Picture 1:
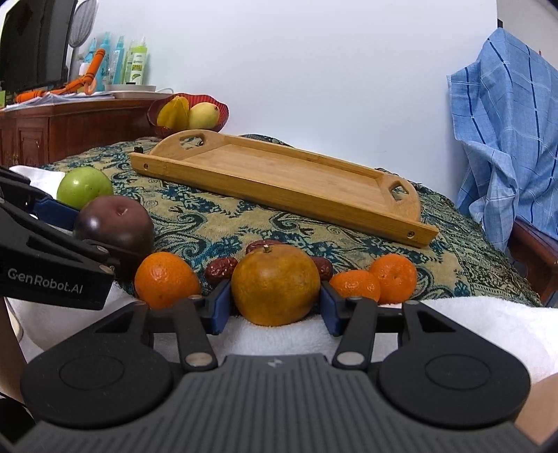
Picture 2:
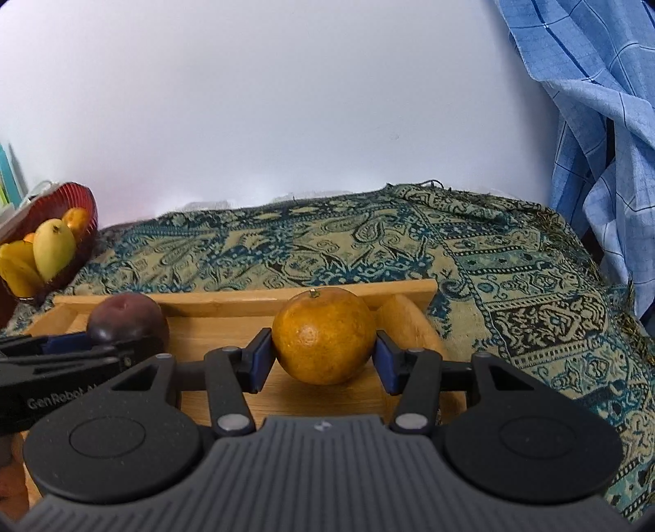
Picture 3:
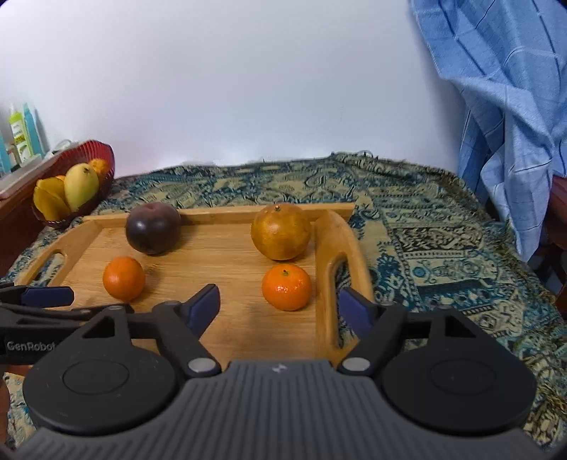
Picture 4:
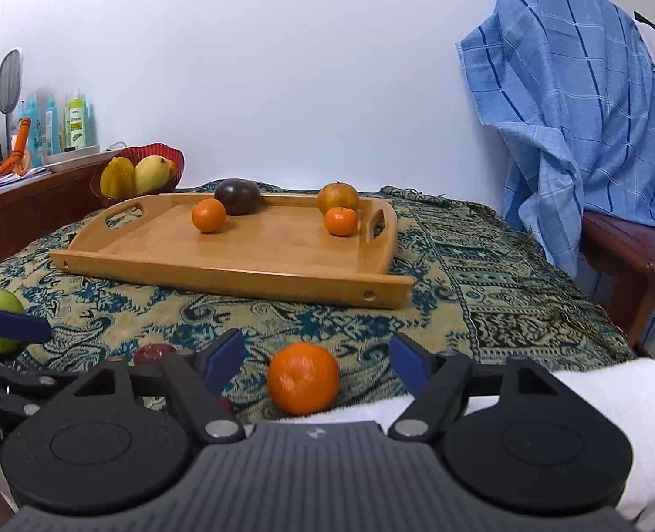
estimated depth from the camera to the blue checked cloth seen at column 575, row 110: 48.1 cm
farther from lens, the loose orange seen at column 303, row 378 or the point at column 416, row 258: the point at column 416, row 258
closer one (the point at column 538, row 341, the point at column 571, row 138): the point at column 538, row 341
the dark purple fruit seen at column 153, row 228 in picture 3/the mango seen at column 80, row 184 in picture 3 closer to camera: the dark purple fruit
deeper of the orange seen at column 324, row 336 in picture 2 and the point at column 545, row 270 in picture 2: the point at column 545, row 270 in picture 2
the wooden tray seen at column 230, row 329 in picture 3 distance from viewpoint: 18.6 cm
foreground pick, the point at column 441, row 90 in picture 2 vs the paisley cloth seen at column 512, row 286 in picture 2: the paisley cloth seen at column 512, row 286 in picture 2
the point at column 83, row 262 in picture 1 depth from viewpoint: 8.5 cm
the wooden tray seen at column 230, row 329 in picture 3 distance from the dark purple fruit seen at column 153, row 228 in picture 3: 13.4 cm
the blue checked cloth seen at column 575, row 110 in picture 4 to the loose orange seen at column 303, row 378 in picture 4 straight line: 73.7 cm
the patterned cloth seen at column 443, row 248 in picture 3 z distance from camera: 24.4 cm
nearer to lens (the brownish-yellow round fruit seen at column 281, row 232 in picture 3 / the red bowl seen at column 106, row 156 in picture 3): the brownish-yellow round fruit
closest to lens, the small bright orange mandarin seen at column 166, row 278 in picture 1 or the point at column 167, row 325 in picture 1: the point at column 167, row 325 in picture 1
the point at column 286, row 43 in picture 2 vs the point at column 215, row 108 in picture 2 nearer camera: the point at column 286, row 43 in picture 2
